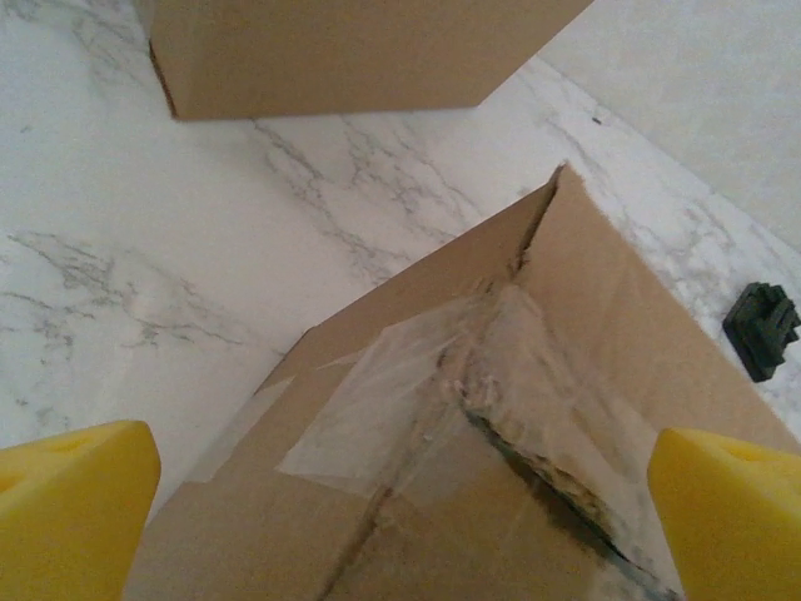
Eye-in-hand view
Left or right of the gripper: the box @ [234, 59]? Answer in JSON.

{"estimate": "left"}

The box @ [234, 59] — depth? Give it in centimeters. Answer in JSON.

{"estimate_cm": 21.8}

Please tell me how far I should go up or down in the gripper's frame to center on the box @ [234, 59]. Give it in centimeters. Answer in JSON. Count up as positive.

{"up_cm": 5.8}

